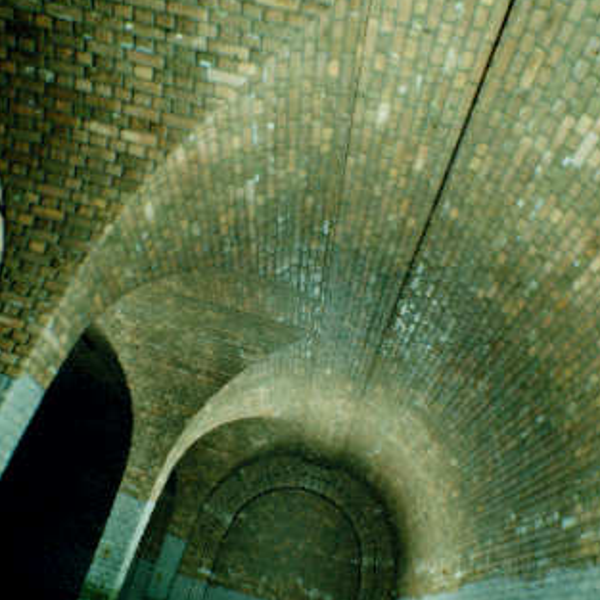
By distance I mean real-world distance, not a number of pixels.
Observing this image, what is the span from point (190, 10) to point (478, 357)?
4.41 metres

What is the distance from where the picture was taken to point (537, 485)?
235 inches

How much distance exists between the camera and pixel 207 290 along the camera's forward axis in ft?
26.8

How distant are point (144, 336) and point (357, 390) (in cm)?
333

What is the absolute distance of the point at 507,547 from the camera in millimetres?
6467

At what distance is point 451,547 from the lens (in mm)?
8651

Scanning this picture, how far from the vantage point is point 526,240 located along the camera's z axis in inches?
202

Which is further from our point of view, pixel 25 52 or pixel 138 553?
pixel 138 553

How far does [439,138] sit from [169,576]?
11.1m

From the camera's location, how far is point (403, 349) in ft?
25.9

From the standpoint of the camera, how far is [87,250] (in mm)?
4923

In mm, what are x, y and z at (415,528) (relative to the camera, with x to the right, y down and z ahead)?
(2125, 4256, 11013)

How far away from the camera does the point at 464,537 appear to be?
808cm

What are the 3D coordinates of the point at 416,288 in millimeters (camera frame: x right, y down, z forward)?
(1258, -89, 6683)

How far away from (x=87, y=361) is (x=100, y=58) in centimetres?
829

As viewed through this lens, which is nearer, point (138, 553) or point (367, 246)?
point (367, 246)

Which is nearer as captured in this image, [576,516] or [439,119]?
[439,119]

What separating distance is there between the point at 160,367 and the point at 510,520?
5.41 meters

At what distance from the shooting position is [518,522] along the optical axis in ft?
20.6

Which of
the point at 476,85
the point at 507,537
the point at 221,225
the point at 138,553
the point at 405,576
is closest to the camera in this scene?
the point at 476,85

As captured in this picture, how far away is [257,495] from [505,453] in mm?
8249

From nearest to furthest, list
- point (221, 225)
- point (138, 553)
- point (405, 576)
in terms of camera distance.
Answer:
point (221, 225), point (405, 576), point (138, 553)

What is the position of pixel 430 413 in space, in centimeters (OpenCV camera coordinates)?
(183, 163, 853)
